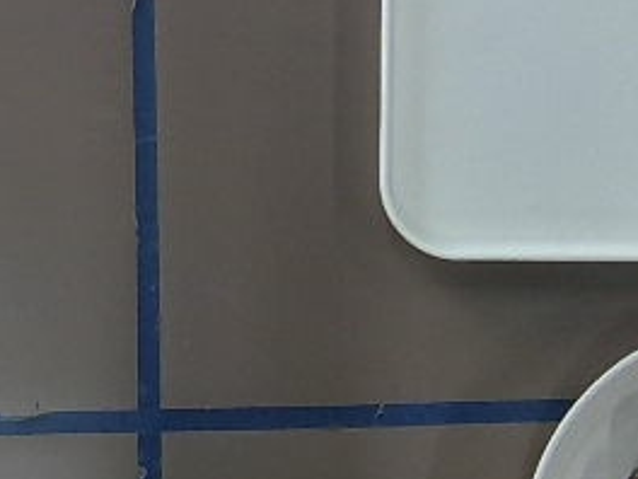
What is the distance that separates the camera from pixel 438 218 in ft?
1.64

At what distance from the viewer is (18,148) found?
470mm

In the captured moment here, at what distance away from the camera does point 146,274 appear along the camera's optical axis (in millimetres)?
480

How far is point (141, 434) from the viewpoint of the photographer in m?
0.48

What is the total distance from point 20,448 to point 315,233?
0.16 metres

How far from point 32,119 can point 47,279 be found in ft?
0.22

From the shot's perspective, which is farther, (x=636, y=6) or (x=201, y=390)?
(x=636, y=6)

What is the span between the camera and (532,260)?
0.51 metres

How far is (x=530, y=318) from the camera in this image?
1.678 ft

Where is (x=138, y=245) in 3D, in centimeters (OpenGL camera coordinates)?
(-7.7, -0.2, -47.9)

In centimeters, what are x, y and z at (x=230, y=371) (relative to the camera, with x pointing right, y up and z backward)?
(-3.8, -5.7, -48.6)

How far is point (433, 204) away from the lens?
0.50 meters

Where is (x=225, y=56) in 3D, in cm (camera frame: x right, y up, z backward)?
(-4.0, 7.7, -48.6)

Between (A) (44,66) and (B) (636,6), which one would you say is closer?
(A) (44,66)

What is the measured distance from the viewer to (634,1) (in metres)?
0.52

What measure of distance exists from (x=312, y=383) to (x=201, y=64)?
14.4 centimetres

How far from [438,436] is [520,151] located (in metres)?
0.13

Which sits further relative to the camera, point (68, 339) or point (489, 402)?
point (489, 402)

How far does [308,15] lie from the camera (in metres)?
0.49

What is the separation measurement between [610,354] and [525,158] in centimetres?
9.5

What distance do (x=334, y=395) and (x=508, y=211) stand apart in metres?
0.11
